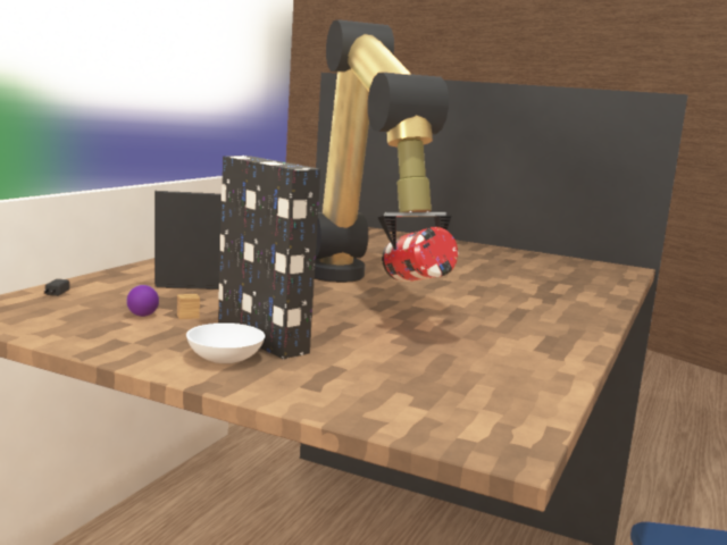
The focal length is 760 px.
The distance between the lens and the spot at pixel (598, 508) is two hundred thirty-two centimetres.
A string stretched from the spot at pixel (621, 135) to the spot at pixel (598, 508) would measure one hundred eleven centimetres.
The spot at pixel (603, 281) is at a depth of one hundred ninety-four centimetres.
